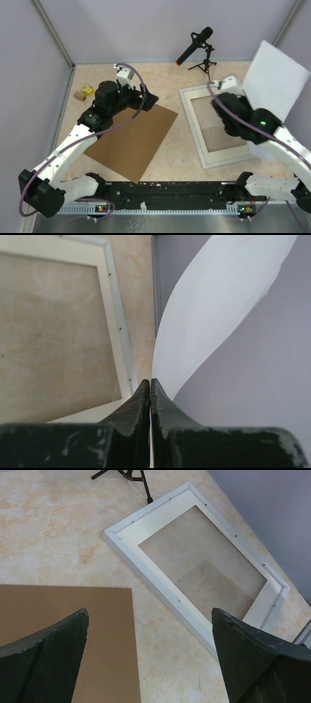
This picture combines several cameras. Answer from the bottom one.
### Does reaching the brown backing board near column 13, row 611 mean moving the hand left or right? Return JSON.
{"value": "left"}

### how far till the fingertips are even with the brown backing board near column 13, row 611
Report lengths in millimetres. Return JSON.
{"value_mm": 118}

